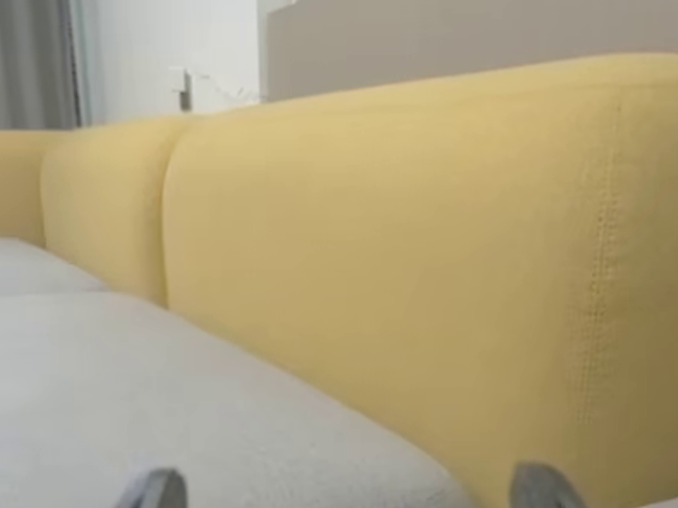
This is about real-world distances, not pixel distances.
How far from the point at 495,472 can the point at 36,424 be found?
0.402 meters

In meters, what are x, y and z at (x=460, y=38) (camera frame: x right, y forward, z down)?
(0.178, 1.305, -0.308)

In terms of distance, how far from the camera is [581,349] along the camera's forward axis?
656 millimetres

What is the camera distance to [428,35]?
54.37 inches

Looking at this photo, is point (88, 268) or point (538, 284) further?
point (88, 268)

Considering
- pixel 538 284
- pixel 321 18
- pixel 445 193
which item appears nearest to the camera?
pixel 538 284

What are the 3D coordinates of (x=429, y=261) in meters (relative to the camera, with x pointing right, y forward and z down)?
(0.086, 0.811, 0.009)

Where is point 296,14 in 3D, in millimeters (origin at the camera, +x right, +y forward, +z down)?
(-86, 1805, -470)

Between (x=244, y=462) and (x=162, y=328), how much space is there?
58.2 centimetres

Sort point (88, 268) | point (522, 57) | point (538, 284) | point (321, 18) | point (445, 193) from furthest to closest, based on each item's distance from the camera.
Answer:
1. point (88, 268)
2. point (321, 18)
3. point (522, 57)
4. point (445, 193)
5. point (538, 284)

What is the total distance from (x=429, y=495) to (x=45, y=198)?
2.163 metres

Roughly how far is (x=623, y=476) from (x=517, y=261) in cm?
19.6

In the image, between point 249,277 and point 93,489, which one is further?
point 249,277

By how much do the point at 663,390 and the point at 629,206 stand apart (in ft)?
0.489

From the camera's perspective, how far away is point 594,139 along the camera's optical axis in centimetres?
66.5

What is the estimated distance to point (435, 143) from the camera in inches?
32.68

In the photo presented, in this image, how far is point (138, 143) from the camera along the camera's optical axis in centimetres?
176.7

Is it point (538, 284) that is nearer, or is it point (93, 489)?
point (93, 489)

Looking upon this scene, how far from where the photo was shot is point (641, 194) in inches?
25.47

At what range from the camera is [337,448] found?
70.7 cm

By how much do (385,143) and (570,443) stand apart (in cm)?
38.9

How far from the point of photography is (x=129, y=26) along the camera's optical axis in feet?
9.201

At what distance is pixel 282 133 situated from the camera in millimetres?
1174
